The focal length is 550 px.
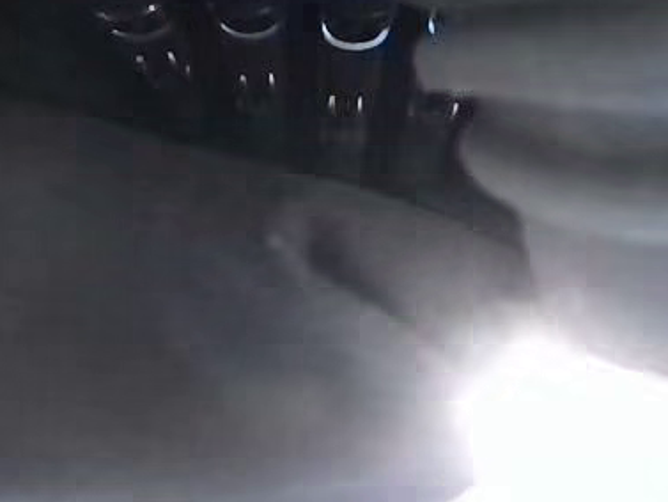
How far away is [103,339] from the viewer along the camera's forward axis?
8.8 centimetres

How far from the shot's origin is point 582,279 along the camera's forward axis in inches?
2.85

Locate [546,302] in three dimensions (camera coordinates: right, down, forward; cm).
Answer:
(3.0, 0.7, 8.0)

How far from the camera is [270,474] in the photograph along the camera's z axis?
0.284 ft

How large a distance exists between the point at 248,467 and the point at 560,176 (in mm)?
61

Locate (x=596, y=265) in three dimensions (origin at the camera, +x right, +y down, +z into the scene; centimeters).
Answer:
(3.2, 0.2, 7.0)

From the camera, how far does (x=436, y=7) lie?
6.5 centimetres

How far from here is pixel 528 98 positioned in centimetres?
6.1

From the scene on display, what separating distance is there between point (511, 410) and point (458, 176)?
4.0 cm

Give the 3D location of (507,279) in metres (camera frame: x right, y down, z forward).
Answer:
(0.026, 0.004, 0.083)

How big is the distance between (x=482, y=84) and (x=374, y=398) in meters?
0.050

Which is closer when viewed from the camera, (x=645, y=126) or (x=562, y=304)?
(x=645, y=126)

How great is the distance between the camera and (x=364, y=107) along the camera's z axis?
0.096 metres

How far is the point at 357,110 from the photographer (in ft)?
0.318

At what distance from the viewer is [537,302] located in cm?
8.2

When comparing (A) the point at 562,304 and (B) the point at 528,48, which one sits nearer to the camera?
(B) the point at 528,48

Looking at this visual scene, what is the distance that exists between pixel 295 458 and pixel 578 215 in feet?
0.178

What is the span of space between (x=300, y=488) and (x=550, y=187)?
0.058m

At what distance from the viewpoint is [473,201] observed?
9.8cm

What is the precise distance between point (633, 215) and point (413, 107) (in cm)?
4.2
